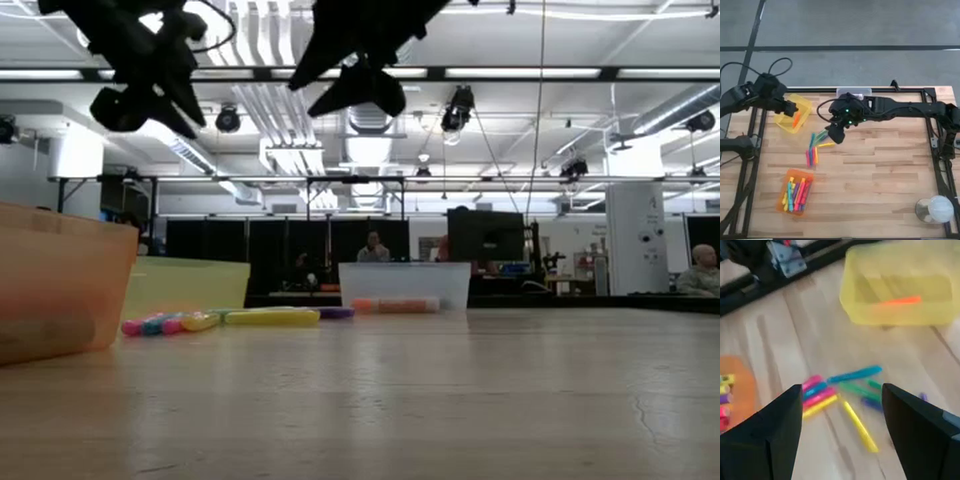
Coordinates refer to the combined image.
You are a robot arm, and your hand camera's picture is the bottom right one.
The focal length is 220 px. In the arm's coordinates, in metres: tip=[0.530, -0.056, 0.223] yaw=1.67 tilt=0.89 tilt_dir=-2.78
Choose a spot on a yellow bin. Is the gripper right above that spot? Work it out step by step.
Yellow bin: at (906, 286)
Going straight down, the gripper lands at: (881, 444)
Offset right in the picture: about 0.076 m
Offset up in the picture: about 0.268 m
Picture right, in the arm's axes = (cos(yaw), sin(yaw)) = (cos(1.67), sin(1.67)) = (-0.099, 0.995)
Picture up, in the arm's axes = (-sin(yaw), cos(yaw)) = (-0.995, -0.099)
Move = offset right * picture right + offset up * picture up = 0.076 * (-0.099, 0.995) + 0.268 * (-0.995, -0.099) = (-0.274, 0.049) m
Target = tip + move = (0.530, -0.056) + (-0.274, 0.049) = (0.256, -0.007) m
Distance to move = sqrt((-0.274)^2 + 0.049^2) = 0.278 m
Lined up (within 0.02 m)? 0.278 >= 0.02, so no
